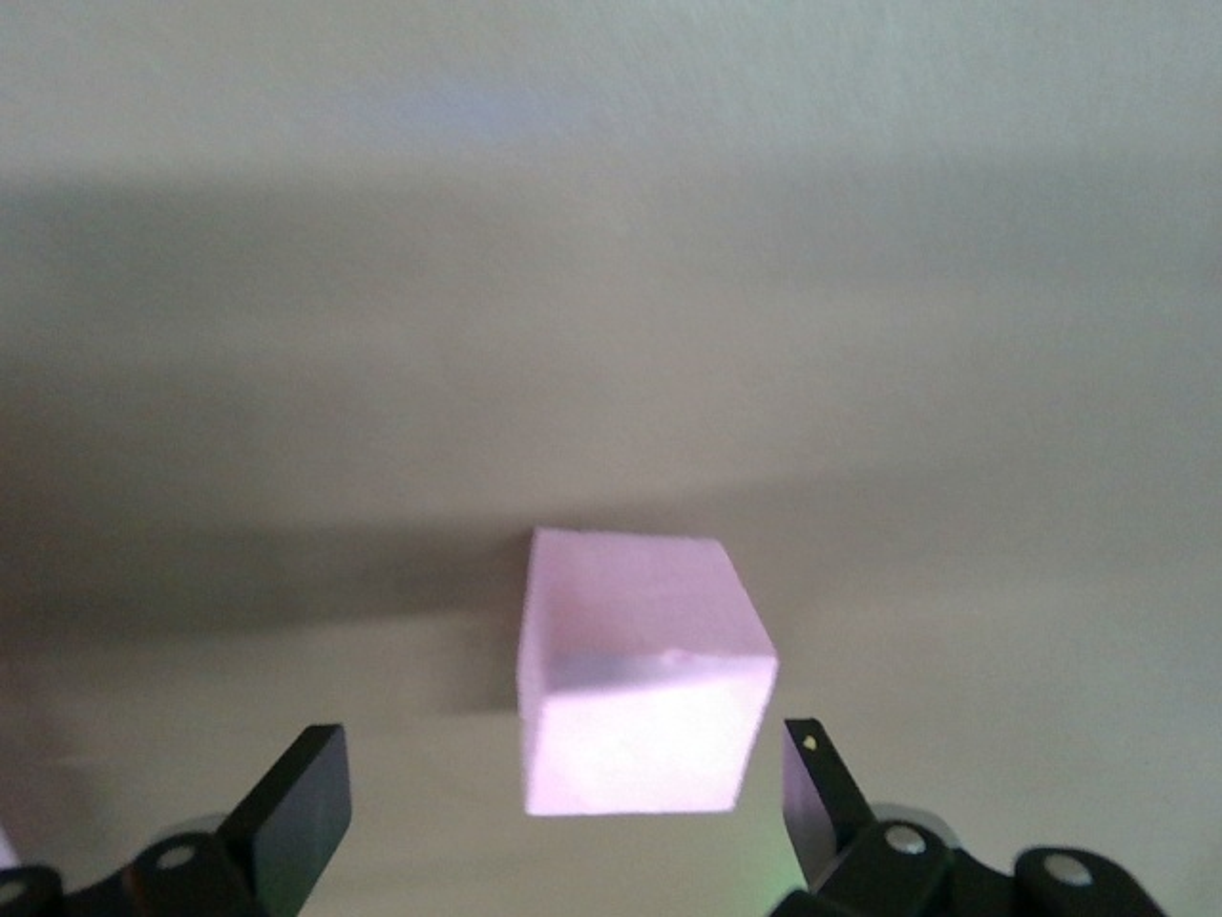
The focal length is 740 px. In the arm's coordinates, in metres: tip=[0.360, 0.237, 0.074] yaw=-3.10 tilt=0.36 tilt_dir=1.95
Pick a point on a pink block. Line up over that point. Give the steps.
Pink block: pixel (646, 658)
Where the gripper would land: (558, 650)
Gap right in the picture ~ 0.022 m
Gap up in the picture ~ -0.001 m
Picture right, in the arm's axes = (cos(yaw), sin(yaw)) = (cos(-3.10), sin(-3.10)) = (-0.999, -0.042)
Picture up, in the arm's axes = (-sin(yaw), cos(yaw)) = (0.042, -0.999)
Move = gap right * picture right + gap up * picture up = 0.022 * (-0.999, -0.042) + (-0.001) * (0.042, -0.999) = (-0.022, 0.000) m
Goal = tip + move = (0.360, 0.237) + (-0.022, 0.000) = (0.338, 0.237) m
Distance to move = sqrt((-0.022)**2 + 0.000**2) = 0.022 m
Lined up to begin with (within 0.02 m)? 0.022 >= 0.02, so no
